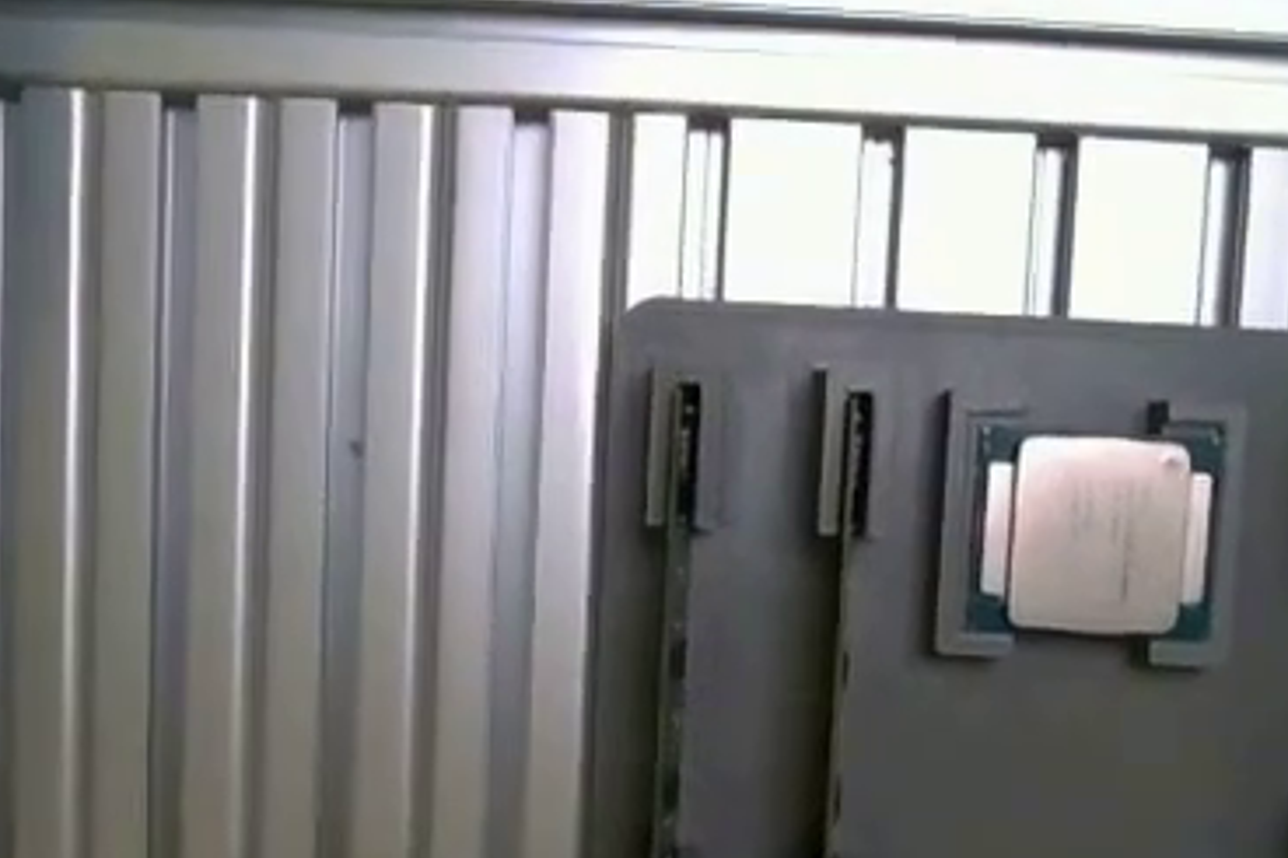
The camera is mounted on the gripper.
Operator: The square silver processor chip: how wide? Give it in centimetres. Roughly is fine. Format: JSON
Robot: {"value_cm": 4}
Operator: What distance separates the square silver processor chip from the camera? Give it in centimetres. Roughly is fine. Format: JSON
Robot: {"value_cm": 30}
